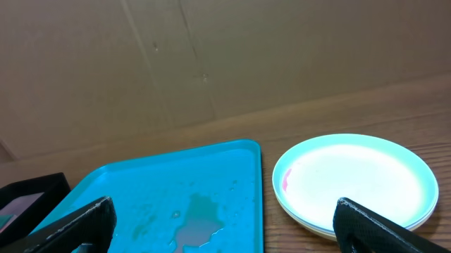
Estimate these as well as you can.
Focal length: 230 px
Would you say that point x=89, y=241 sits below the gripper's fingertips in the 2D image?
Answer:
yes
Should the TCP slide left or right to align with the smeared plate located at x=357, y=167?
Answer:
right
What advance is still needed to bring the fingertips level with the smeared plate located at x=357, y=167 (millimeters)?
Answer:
203 mm
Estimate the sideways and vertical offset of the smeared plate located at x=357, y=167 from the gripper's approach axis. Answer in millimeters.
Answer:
193 mm to the right / 121 mm down
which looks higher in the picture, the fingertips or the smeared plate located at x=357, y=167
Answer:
the smeared plate located at x=357, y=167
